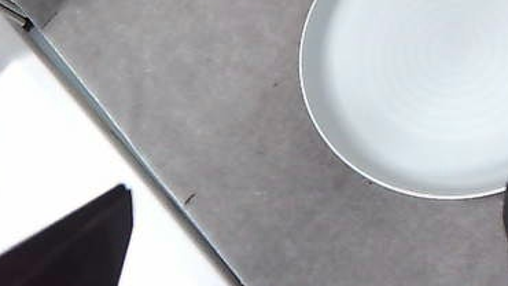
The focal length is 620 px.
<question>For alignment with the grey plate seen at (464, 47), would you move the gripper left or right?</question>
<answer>right</answer>
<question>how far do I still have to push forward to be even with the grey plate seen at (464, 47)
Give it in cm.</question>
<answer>approximately 23.7 centimeters</answer>
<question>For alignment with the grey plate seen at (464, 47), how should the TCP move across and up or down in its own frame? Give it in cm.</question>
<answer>right 8.6 centimeters and down 5.7 centimeters</answer>
